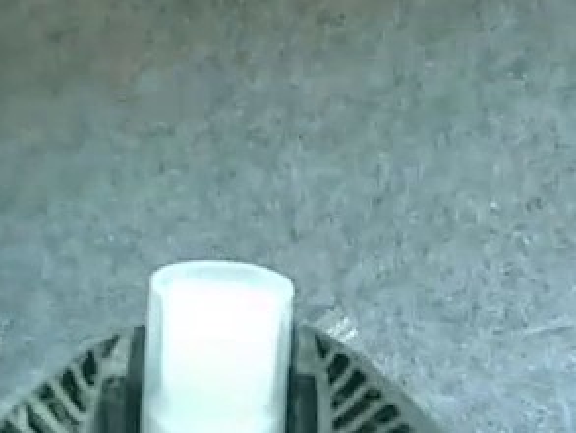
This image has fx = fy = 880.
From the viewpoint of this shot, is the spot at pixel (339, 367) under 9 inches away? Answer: Yes.
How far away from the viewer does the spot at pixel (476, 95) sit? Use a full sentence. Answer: Relative to the camera, the spot at pixel (476, 95) sits at a depth of 15.7 inches.
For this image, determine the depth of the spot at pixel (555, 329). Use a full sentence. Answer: The distance between the lens and the spot at pixel (555, 329) is 14.1 inches.
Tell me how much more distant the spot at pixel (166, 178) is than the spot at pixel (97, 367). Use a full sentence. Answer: Seen from the camera, the spot at pixel (166, 178) lies further off than the spot at pixel (97, 367) by about 11.7 inches.
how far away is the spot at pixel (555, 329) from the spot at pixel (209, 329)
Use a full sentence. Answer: The spot at pixel (209, 329) and the spot at pixel (555, 329) sit about 10.8 inches from each other.
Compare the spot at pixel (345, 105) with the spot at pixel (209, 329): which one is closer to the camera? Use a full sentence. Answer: Between the spot at pixel (209, 329) and the spot at pixel (345, 105), the nearer to the camera turns out to be the spot at pixel (209, 329).
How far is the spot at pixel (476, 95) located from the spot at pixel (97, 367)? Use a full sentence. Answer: The distance from the spot at pixel (476, 95) to the spot at pixel (97, 367) is 12.4 inches.
